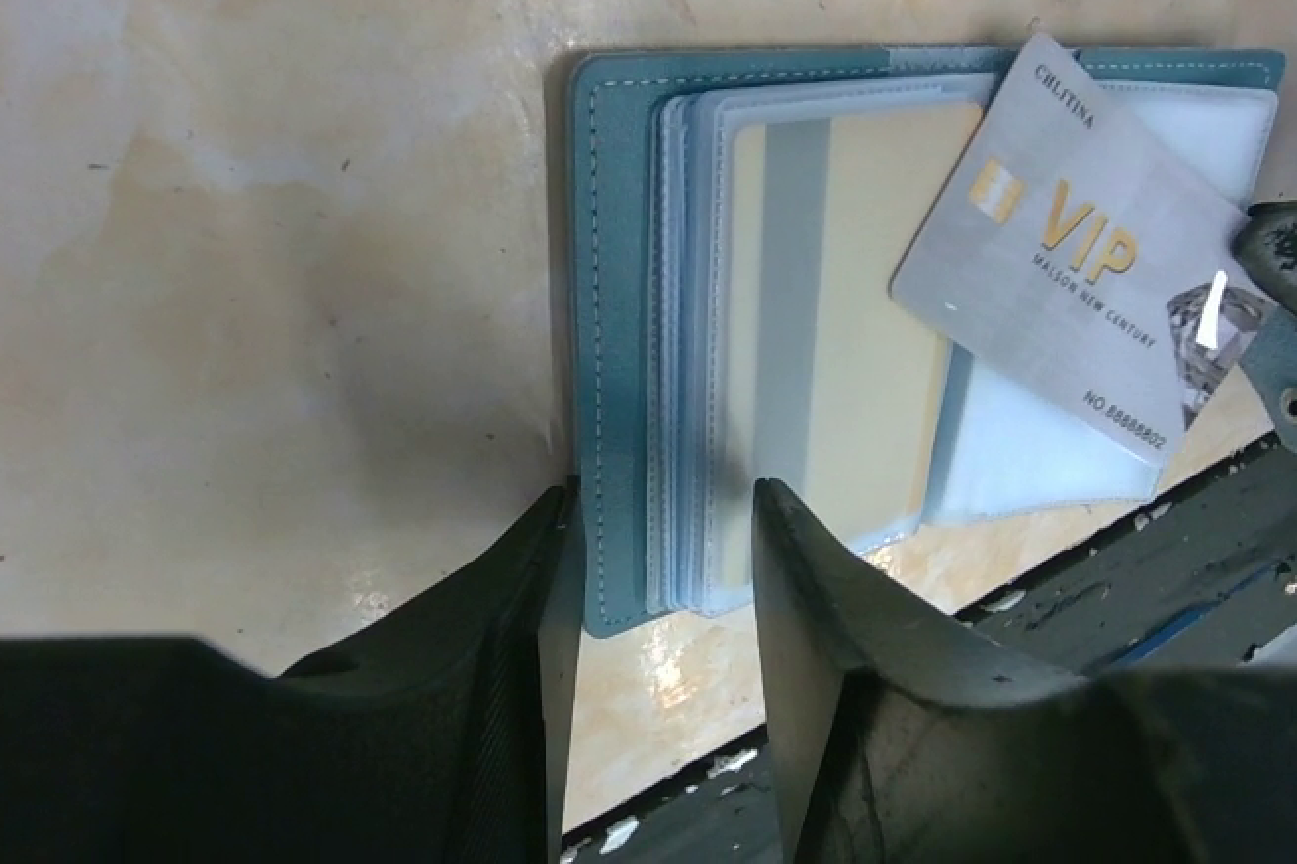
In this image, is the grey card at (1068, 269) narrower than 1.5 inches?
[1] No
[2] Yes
1

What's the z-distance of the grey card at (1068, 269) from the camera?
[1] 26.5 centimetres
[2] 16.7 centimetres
2

